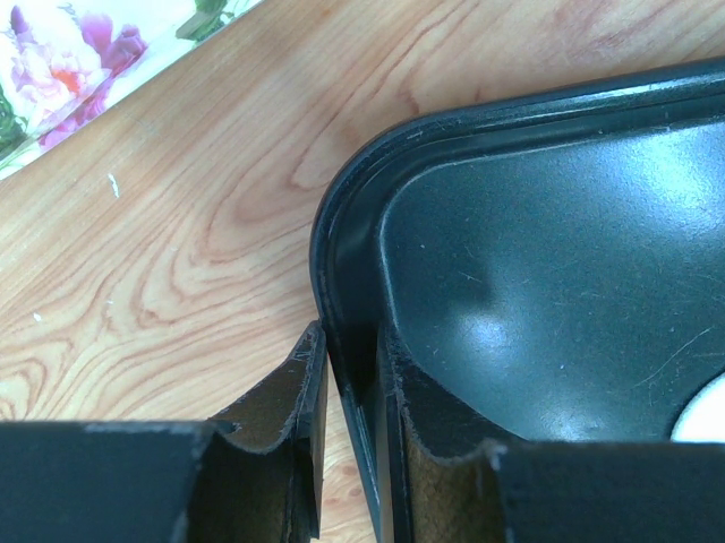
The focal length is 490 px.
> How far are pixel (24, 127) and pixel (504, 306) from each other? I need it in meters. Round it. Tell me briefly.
roughly 0.15 meters
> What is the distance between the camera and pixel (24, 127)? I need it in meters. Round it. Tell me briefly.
I'd estimate 0.14 meters.
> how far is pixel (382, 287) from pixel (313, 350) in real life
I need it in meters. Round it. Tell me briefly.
The distance is about 0.04 meters.
